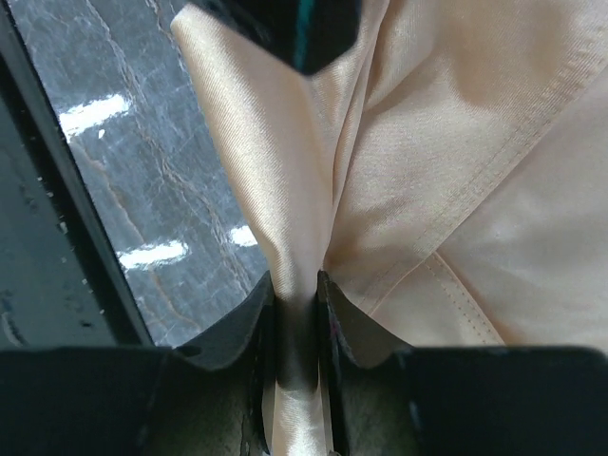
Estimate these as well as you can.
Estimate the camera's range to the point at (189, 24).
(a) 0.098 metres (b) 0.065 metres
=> (a) 0.098 metres
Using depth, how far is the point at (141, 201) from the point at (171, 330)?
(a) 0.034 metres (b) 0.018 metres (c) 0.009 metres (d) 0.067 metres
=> (d) 0.067 metres
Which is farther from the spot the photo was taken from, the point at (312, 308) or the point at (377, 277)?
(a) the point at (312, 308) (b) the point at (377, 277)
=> (b) the point at (377, 277)
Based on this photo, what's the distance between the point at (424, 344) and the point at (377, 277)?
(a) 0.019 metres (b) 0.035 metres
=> (b) 0.035 metres
